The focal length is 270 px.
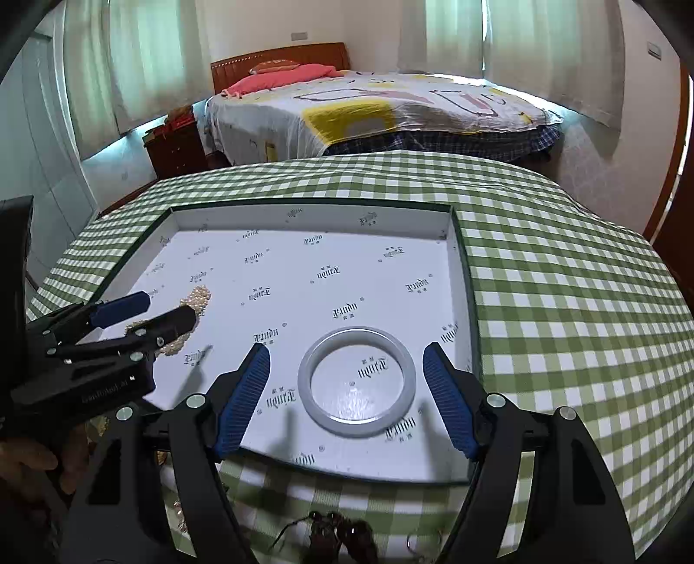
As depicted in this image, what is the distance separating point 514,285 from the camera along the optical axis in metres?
0.20

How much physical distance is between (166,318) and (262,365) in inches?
3.32

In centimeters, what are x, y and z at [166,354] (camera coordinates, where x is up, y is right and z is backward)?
(-5.9, -14.4, -17.2)

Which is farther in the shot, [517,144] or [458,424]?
[517,144]

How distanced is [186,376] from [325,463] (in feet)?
0.38

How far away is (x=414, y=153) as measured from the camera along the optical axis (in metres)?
0.43

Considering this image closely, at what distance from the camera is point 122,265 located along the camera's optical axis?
21.8 cm

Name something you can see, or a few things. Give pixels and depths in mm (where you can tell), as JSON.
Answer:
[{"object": "green-and-white checked tablecloth", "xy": [564, 304], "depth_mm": 177}, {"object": "bangle", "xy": [358, 375]}]

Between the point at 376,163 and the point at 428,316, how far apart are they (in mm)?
319

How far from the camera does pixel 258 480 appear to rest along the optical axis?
4.47 inches

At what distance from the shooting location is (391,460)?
119mm

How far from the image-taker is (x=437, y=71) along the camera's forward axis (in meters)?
1.35

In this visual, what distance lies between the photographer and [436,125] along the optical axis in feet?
2.01

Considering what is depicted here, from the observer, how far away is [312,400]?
0.14m

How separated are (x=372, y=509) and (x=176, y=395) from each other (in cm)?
14.7

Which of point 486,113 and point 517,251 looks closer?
point 517,251

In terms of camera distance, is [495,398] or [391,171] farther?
[391,171]

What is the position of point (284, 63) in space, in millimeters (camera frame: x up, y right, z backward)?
(1768, -516, -1612)
